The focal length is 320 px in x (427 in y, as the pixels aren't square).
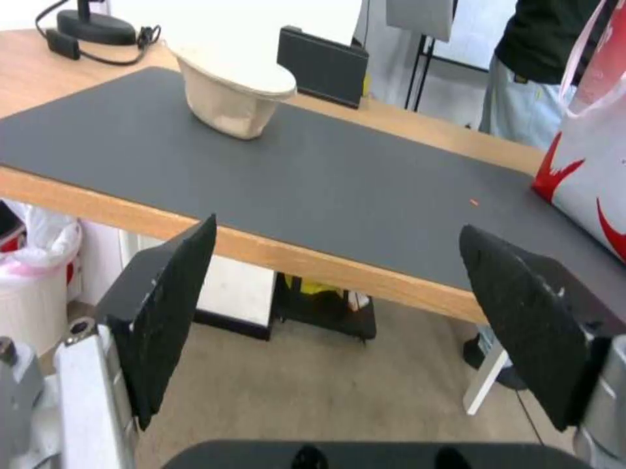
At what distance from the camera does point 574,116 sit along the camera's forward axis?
0.442 metres

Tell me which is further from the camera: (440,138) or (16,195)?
(440,138)

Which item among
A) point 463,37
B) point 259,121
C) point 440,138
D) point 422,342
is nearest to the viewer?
point 259,121

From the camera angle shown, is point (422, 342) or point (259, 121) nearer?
point (259, 121)

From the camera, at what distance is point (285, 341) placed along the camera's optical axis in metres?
1.250

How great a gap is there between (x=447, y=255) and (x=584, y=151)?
0.283 m

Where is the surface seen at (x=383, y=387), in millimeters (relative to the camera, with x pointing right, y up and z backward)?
(268, -424, -1189)

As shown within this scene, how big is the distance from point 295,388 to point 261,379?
0.121m

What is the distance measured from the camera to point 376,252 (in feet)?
1.021

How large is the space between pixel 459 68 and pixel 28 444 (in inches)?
126.69

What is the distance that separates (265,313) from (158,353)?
1.163 meters

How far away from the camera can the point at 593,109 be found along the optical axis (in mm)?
419

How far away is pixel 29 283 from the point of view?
840 mm

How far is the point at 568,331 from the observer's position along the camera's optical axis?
78 mm

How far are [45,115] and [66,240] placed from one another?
2.360 ft

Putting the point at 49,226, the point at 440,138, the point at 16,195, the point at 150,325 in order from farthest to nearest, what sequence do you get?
the point at 49,226 → the point at 440,138 → the point at 16,195 → the point at 150,325

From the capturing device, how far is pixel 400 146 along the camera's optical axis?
0.578 m

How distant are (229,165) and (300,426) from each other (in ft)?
2.731

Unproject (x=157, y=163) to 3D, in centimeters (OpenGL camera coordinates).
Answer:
(-16.5, 5.9, -33.9)

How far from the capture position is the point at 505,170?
2.026 ft

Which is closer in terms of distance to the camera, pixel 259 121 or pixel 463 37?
pixel 259 121

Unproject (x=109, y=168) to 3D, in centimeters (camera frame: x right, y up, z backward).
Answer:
(-19.9, 5.1, -31.1)

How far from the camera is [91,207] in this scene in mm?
288
